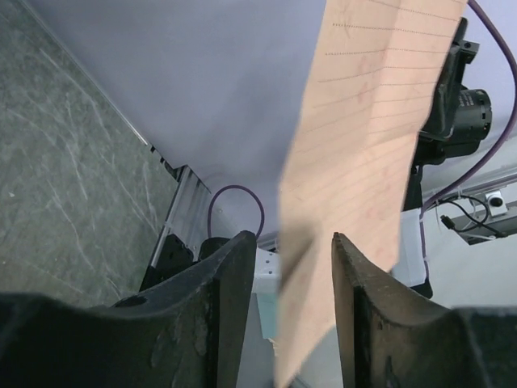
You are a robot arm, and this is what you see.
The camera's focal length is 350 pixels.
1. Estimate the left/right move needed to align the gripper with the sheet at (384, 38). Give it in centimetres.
4.0 right
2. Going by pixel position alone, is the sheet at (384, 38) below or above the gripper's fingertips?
above
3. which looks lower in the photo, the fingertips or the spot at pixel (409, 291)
the spot at pixel (409, 291)
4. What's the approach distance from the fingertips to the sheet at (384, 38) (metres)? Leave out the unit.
0.070
